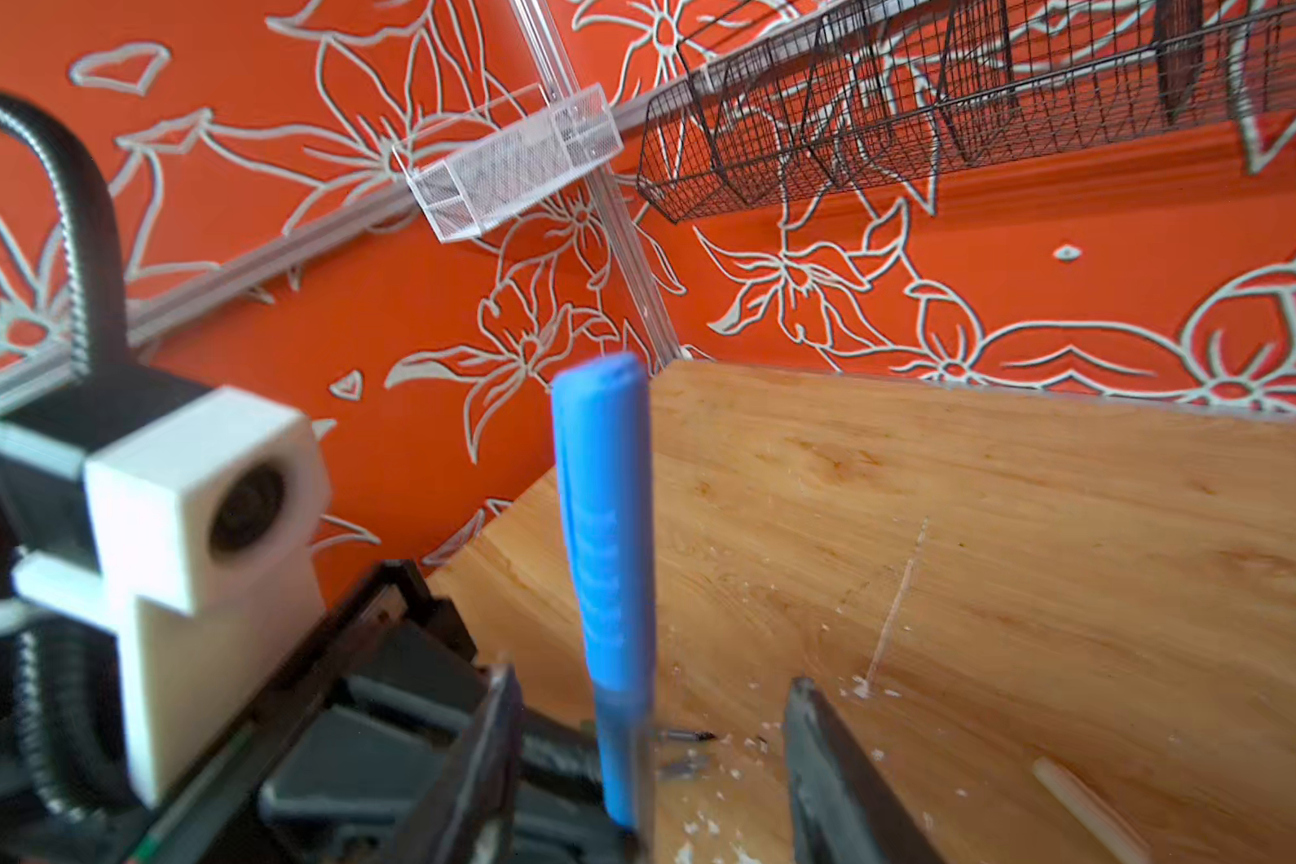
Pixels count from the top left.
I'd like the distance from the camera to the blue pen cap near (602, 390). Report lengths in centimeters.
7.2 cm
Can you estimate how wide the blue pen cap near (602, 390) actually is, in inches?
0.5 in
